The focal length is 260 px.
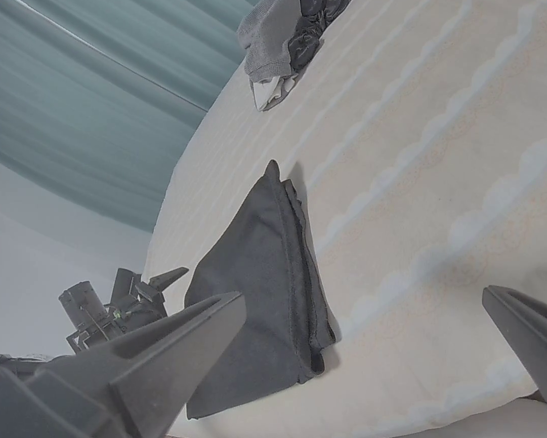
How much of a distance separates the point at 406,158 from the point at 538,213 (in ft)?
0.341

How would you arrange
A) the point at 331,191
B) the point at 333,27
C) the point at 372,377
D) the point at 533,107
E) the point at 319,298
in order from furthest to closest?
the point at 333,27 → the point at 331,191 → the point at 319,298 → the point at 372,377 → the point at 533,107

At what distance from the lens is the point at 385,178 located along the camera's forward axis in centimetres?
18.8

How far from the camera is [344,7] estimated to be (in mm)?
377

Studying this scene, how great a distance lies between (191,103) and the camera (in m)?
1.784

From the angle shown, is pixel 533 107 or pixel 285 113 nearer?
pixel 533 107

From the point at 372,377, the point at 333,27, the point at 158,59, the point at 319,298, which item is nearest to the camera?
the point at 372,377

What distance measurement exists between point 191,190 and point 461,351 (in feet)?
2.881

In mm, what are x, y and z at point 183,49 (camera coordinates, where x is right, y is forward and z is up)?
(-639, 1485, 1018)

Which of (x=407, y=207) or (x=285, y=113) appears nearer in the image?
(x=407, y=207)

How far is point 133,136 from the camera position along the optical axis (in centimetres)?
196.9

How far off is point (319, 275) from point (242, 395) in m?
0.160

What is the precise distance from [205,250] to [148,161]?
1.926 meters

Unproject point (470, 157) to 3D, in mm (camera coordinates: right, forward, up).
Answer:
(119, 126, 34)

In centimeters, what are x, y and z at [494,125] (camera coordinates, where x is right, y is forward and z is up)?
(13.2, 11.4, 5.3)

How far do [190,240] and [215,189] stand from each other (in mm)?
146

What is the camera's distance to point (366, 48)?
26.9cm

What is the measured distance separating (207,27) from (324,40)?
138.5cm

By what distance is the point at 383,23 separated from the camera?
253 millimetres

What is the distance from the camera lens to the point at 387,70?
0.220m

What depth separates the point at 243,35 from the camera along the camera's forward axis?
45.8cm

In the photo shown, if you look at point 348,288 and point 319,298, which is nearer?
point 348,288

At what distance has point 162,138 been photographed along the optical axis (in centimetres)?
200.0
